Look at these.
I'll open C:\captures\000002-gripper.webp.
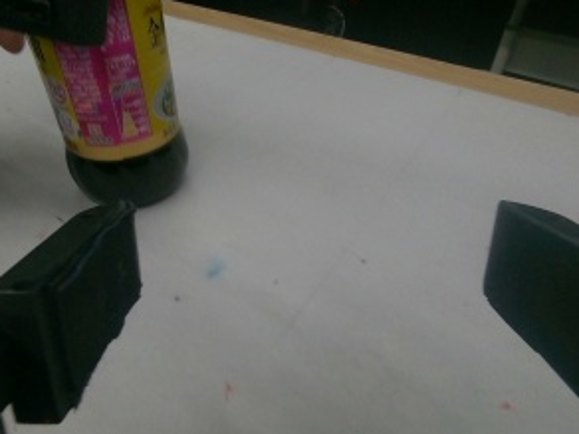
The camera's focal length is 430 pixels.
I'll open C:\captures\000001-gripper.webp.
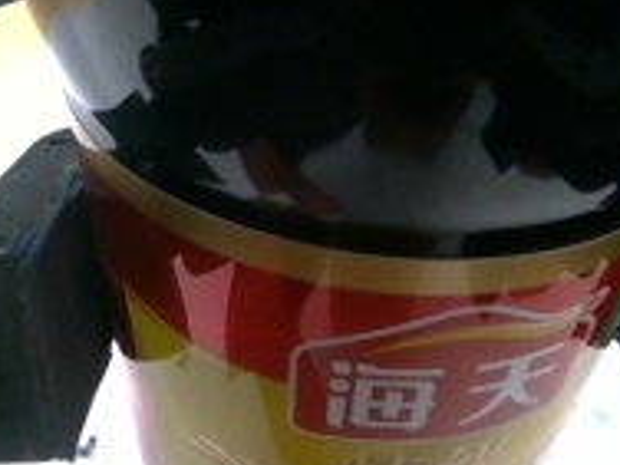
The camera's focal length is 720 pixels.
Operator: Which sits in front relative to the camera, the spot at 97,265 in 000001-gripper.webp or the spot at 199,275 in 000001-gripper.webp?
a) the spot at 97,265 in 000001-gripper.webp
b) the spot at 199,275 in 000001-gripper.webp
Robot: b
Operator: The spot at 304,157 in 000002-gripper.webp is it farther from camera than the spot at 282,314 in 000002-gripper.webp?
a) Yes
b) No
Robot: a
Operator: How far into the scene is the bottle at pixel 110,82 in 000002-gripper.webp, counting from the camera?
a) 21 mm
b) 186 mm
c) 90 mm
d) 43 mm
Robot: b
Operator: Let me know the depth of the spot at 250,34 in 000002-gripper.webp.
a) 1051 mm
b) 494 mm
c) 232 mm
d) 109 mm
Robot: b
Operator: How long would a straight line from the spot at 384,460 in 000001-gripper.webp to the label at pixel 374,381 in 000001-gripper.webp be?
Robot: 14 mm
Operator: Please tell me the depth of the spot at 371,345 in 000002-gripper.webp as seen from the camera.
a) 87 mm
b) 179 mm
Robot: b
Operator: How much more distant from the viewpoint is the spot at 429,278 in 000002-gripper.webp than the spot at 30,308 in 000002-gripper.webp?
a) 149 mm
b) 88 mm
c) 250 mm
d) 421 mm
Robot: a
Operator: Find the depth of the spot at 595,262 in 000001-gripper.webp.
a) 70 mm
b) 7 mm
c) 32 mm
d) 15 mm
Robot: a
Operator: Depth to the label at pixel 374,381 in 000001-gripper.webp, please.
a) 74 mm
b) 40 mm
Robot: a
